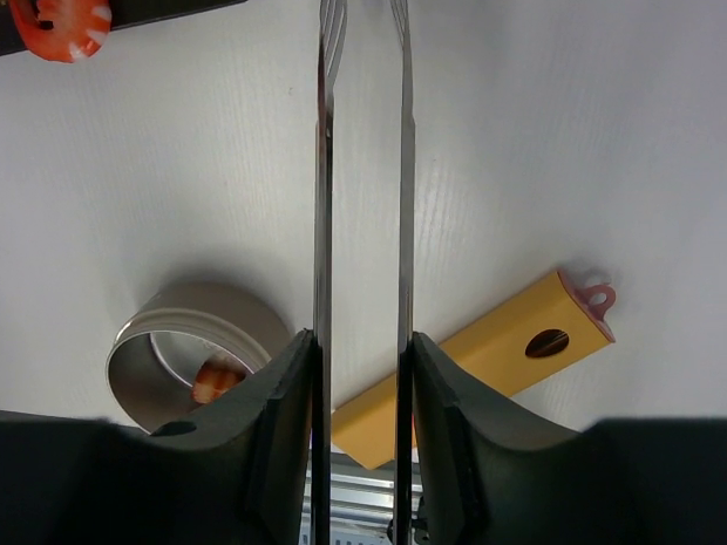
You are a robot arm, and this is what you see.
Report the depth value at pixel (622, 490).
[A] 3 centimeters [B] 9 centimeters [C] 2 centimeters [D] 5 centimeters
Answer:
A
Is pixel (94, 18) nearer to the point the photo was taken from than pixel (672, 210)?
[A] No [B] Yes
Answer:
B
What distance separates pixel (223, 230) from the camera?
[A] 17 centimeters [B] 29 centimeters [C] 49 centimeters [D] 82 centimeters
Answer:
B
